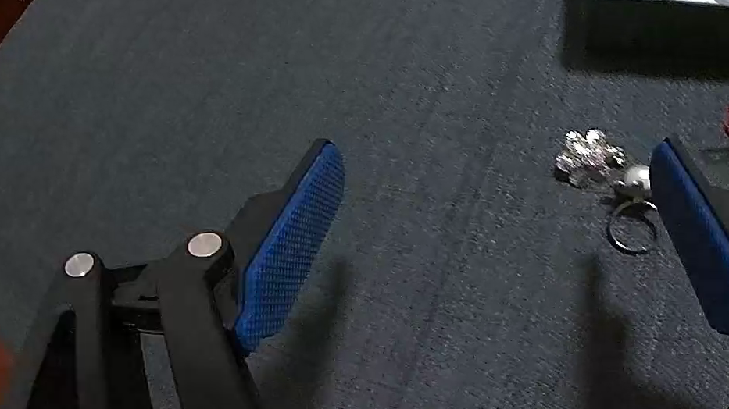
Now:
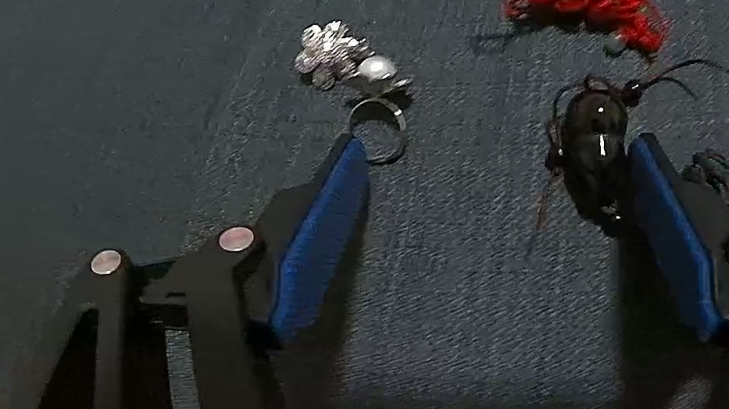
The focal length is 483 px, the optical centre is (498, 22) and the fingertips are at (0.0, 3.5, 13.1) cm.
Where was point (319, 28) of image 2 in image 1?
[580, 134]
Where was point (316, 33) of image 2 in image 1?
[578, 139]
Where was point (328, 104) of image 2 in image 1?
[585, 201]
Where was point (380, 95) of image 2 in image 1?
[644, 199]
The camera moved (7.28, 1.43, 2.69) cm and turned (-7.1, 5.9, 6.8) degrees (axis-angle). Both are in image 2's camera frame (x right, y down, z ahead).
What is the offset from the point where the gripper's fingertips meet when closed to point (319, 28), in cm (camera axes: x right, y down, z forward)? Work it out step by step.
Same point in image 1: (580, 134)
Lens distortion: small
With the camera's turn undone = (580, 134) rotated by (7.1, -5.9, -6.8) degrees = (537, 64)
Shift in x = 537 - 319 = 218 px
Pixels from centre = 537 - 498 = 39 px
Depth = (focal length * move right - pixels from centre * move ahead) / shift = (483 * 7.28 - 39 * 2.69) / 218 = (3516.24 - 104.91) / 218 = 3411.33 / 218 = 15.6 cm
Right of the camera: about -6.1 cm
Down from the camera: about 0.2 cm
Offset = (right, down, depth) - fingertips = (-6.1, 0.2, 15.6) - (0.0, 3.5, 13.1) = (-6.1, -3.3, 2.5) cm
Between the fingers? no
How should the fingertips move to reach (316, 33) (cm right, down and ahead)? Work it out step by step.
Same point in image 1: (578, 139)
Lens distortion: small
With the camera's turn undone = (578, 139) rotated by (7.1, -5.9, -6.8) degrees = (536, 69)
Shift in x = 536 - 316 = 220 px
Pixels from centre = 536 - 498 = 38 px
Depth = (focal length * move right - pixels from centre * move ahead) / shift = (483 * 7.28 - 38 * 2.69) / 220 = (3516.24 - 102.22) / 220 = 3414.02 / 220 = 15.5 cm
Right of the camera: about -6.1 cm
Down from the camera: about 0.4 cm
Offset = (right, down, depth) - fingertips = (-6.1, 0.4, 15.5) - (0.0, 3.5, 13.1) = (-6.1, -3.1, 2.4) cm
Between the fingers? no
